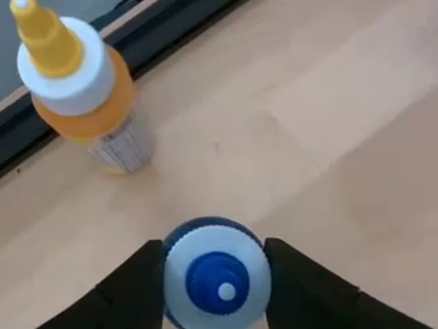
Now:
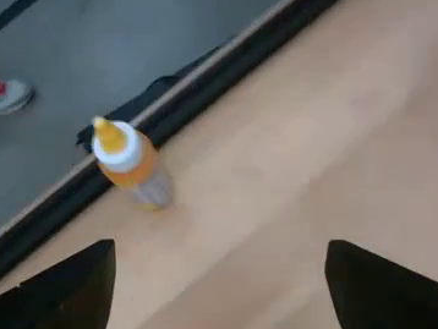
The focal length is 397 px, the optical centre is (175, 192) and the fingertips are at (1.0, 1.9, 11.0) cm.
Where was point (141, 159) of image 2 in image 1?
[108, 92]
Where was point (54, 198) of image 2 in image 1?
out of view
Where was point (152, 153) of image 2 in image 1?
[127, 83]
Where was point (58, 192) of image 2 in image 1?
out of view
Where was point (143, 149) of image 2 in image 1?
[113, 75]
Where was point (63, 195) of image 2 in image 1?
out of view
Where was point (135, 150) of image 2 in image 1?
[98, 75]
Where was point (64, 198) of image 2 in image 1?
out of view
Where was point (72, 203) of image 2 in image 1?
out of view
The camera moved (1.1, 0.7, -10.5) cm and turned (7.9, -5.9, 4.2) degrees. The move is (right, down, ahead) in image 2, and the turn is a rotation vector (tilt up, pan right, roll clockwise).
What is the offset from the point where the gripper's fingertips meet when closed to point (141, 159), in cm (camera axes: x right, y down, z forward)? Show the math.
Match in image 1: (108, 92)
Lens distortion: small
Corrected for the turn = (108, 92) rotated by (-7.9, 5.9, -4.2) degrees = (146, 153)
Disparity in y = 153 - 159 = -6 px, too small to triangulate
Estimated depth ≈ 24.1 cm
Right of the camera = (x - centre x) * depth / focal length = (141 - 175) * 24.1 / 397 = -2.1 cm
Down from the camera = (y - centre y) * depth / focal length = (159 - 192) * 24.1 / 397 = -2.0 cm
From the fingertips = (right, down, depth) - fingertips = (-2.1, -2.0, 24.1) - (1.0, 1.9, 11.0) = (-3.1, -3.9, 13.1) cm
If I closed now, would that point be between the fingertips? no
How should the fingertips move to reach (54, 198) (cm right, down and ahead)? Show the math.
Match in image 1: out of view, so can't triangulate
Estimated depth ≈ 31.7 cm
Right of the camera = (x - centre x) * depth / focal length = (54 - 175) * 31.7 / 397 = -9.7 cm
Down from the camera = (y - centre y) * depth / focal length = (198 - 192) * 31.7 / 397 = 0.5 cm
From the fingertips = (right, down, depth) - fingertips = (-9.7, 0.5, 31.7) - (1.0, 1.9, 11.0) = (-10.7, -1.4, 20.7) cm
If I closed now, would that point be between the fingertips? no
